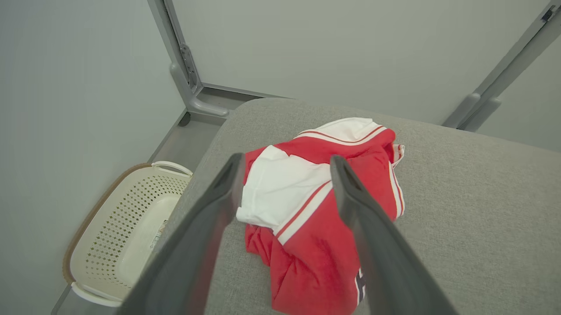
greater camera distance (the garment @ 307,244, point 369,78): point 369,78
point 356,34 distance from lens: 58 centimetres
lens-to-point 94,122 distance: 44 centimetres
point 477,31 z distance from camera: 50 centimetres
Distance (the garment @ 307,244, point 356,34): 59 centimetres
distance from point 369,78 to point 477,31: 27 centimetres
